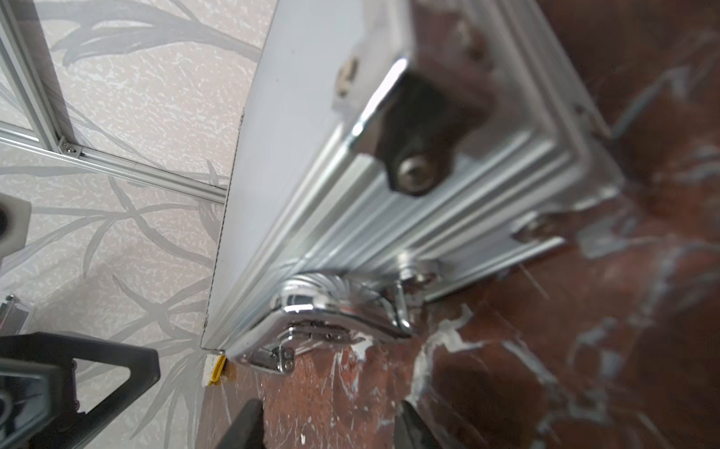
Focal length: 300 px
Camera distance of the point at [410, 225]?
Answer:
6.5cm
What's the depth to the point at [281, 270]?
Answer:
8.0cm
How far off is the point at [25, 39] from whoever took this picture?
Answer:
41.0cm
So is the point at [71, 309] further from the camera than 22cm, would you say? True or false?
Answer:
true
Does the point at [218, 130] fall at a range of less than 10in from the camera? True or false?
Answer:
false
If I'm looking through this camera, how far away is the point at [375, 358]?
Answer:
13.1cm
